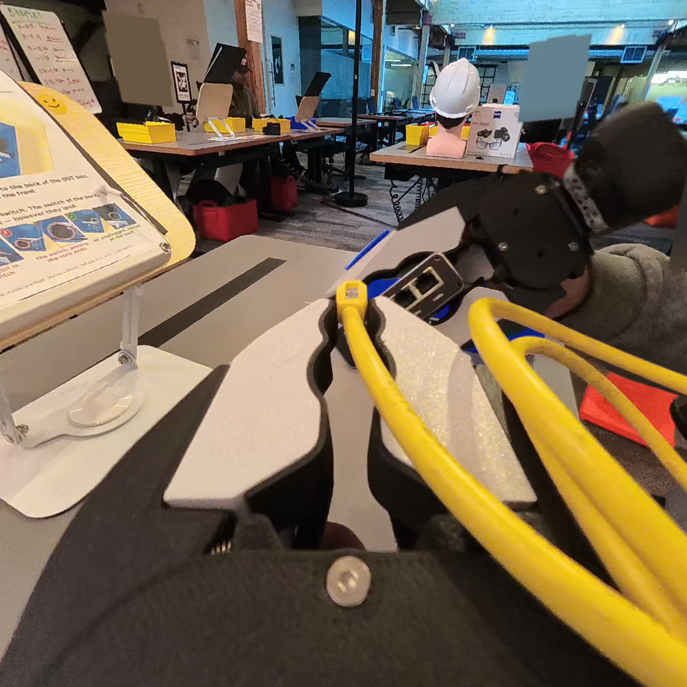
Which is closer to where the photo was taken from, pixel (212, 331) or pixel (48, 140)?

pixel (48, 140)

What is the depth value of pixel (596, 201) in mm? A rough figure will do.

175

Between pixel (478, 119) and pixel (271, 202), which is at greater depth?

pixel (271, 202)

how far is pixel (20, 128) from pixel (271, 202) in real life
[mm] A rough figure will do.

3436

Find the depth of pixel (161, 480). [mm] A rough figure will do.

68

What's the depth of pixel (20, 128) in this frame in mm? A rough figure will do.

352

